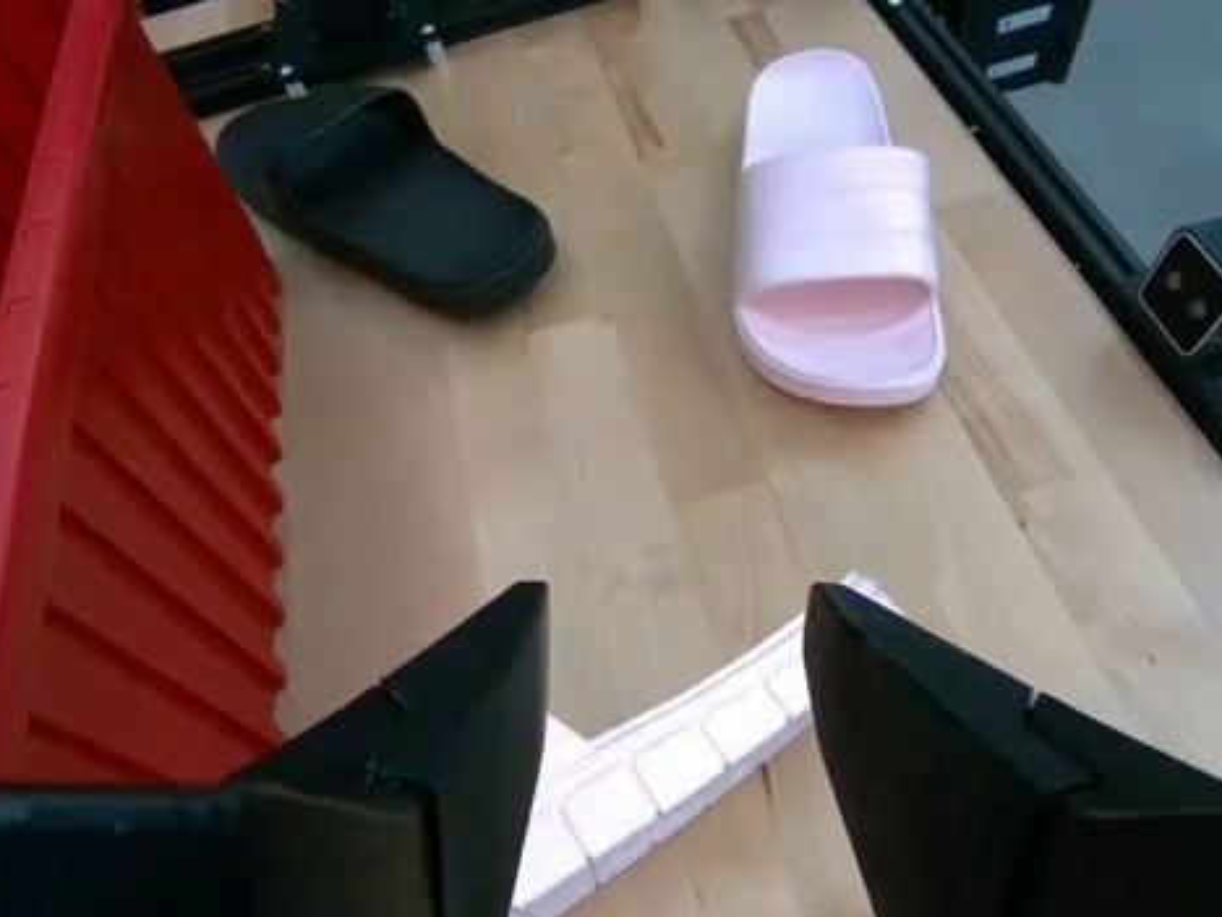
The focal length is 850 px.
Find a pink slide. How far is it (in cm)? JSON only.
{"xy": [836, 257], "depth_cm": 39.7}
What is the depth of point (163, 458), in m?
0.324
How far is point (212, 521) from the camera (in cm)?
35.5
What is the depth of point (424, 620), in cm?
39.1
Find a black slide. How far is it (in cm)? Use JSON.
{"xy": [338, 160], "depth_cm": 50.9}
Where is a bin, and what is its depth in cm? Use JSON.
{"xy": [24, 335], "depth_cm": 23.0}
